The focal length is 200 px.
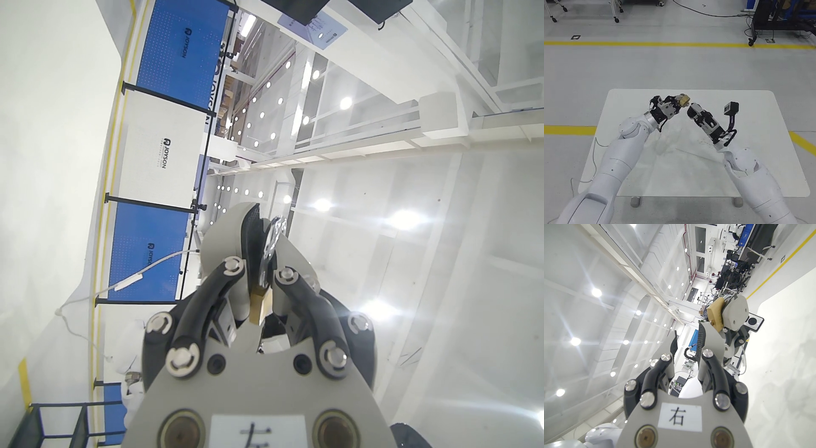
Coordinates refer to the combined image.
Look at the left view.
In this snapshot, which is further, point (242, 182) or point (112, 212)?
point (242, 182)

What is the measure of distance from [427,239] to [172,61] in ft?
20.609

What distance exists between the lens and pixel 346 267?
6.853 metres

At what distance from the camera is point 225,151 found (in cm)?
1003.5

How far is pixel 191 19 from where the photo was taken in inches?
98.51

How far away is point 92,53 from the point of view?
0.317 m

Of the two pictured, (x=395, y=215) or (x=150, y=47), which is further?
(x=395, y=215)

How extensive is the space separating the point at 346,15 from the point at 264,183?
8924 millimetres

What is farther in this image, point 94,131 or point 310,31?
point 310,31

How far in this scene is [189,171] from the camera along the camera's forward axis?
9.744ft

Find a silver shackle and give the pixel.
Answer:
(269, 253)

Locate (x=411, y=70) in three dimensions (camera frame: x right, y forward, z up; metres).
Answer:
(2.358, 3.030, 2.471)

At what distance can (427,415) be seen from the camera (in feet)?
13.865

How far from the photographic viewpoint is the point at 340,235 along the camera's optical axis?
23.656 feet

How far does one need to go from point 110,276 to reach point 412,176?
7054 millimetres

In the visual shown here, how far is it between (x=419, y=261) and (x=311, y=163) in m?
5.665

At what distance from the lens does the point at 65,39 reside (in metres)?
0.233

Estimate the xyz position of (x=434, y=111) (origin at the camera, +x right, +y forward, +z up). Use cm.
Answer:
(317.3, 355.0, 209.6)
